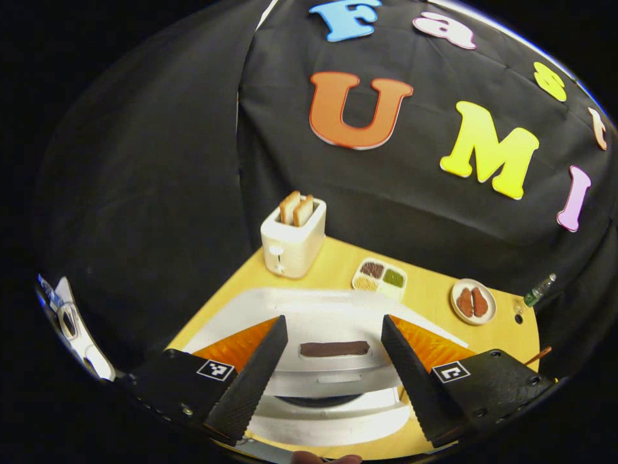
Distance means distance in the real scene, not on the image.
Give me the direct distance from the spot at column 344, row 141 to the spot at column 221, row 111. Answer: Looks like 43.1 cm.
The spot at column 221, row 111 or the spot at column 468, row 266, farther from camera? Answer: The spot at column 468, row 266, by depth.
Determine whether the spot at column 344, row 141 is located at a distance greater than 20 cm from the camera. Answer: yes
Estimate the camera's range to the spot at column 167, row 263. Answer: 63.9 cm from the camera.
Find the distance between the spot at column 189, row 124 and the spot at column 185, row 191. Answer: I get 25.3 cm.
Could you estimate how far the spot at column 185, row 191 is from the camera? Answer: The depth is 59.2 cm.
Please report the distance between the lens and the spot at column 319, row 252. Answer: Around 63.1 cm.
